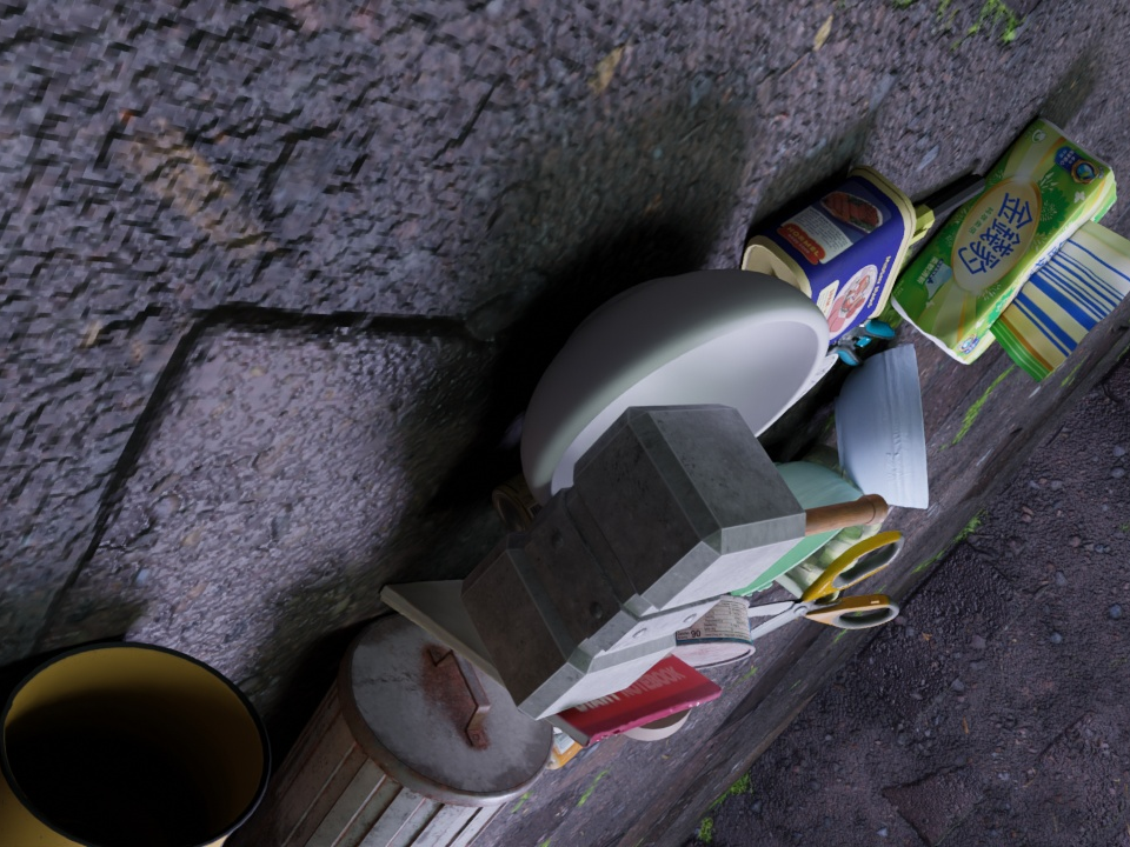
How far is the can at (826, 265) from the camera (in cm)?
67.5
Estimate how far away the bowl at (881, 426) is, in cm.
97.2
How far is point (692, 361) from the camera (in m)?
0.537
